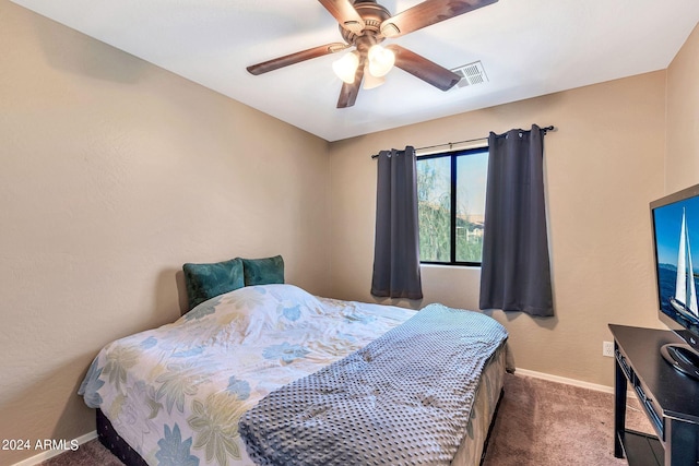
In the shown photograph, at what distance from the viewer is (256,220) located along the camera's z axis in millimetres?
2885

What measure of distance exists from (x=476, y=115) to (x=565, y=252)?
1.45 metres

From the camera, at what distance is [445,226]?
3.13 metres

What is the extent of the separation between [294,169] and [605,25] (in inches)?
104

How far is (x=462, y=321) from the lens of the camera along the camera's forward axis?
83.4 inches

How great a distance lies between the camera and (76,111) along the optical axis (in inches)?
70.5

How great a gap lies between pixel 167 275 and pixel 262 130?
1572mm

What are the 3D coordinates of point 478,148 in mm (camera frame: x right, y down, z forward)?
(1252, -814, 2932)

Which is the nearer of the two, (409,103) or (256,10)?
(256,10)

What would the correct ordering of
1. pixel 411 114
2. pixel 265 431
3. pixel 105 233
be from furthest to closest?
1. pixel 411 114
2. pixel 105 233
3. pixel 265 431

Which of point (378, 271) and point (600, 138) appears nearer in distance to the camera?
point (600, 138)

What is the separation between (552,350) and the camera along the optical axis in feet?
8.30

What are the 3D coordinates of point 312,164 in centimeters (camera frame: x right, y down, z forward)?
(-43, -81, 356)

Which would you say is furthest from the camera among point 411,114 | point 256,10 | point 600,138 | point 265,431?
point 411,114

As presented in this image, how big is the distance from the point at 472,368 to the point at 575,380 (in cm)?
167

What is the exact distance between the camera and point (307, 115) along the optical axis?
9.78ft

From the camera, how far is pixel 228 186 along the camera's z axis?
8.64 ft

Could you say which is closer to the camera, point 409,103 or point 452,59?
point 452,59

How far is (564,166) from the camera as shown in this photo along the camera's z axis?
250 cm

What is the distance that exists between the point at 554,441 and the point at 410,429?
1395mm

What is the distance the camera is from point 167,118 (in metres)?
2.21

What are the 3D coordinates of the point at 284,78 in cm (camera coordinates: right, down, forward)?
(-49, -117, 229)

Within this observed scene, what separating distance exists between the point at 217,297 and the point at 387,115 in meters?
2.25
